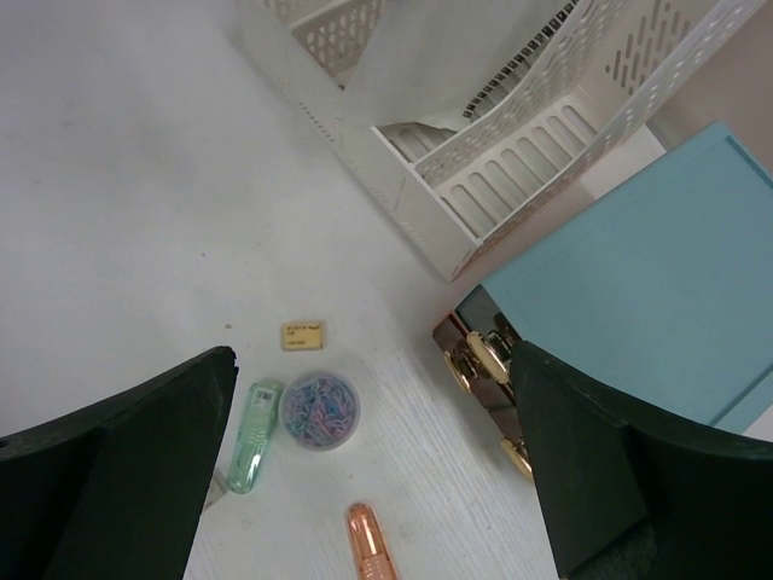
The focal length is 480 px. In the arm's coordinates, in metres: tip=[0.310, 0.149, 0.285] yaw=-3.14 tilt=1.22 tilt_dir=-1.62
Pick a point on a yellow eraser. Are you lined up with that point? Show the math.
Yellow eraser: pixel (298, 335)
Going straight down, the gripper lands at: (339, 418)
Error right in the image ≈ -0.035 m
Error up in the image ≈ 0.071 m
Image right, in the arm's axes = (cos(yaw), sin(yaw)) = (cos(-3.14), sin(-3.14)) = (-1.000, -0.002)
Image up, in the arm's axes = (-sin(yaw), cos(yaw)) = (0.002, -1.000)
Move = error right × image right + error up × image up = -0.035 × (-1.000, -0.002) + 0.071 × (0.002, -1.000) = (0.035, -0.071) m
New position = tip + move = (0.310, 0.149) + (0.035, -0.071) = (0.345, 0.078) m
Length of the move = √(0.035² + (-0.071)²) = 0.079 m
Lined up (within 0.02 m)? 0.079 ≥ 0.02, so no
